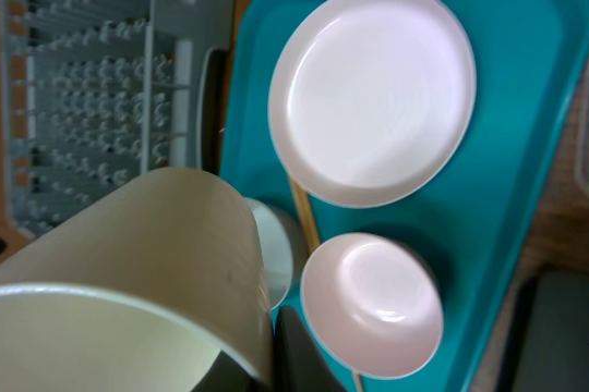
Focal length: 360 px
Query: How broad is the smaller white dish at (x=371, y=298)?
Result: 11.7 centimetres
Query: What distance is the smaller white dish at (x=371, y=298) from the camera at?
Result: 31.3 centimetres
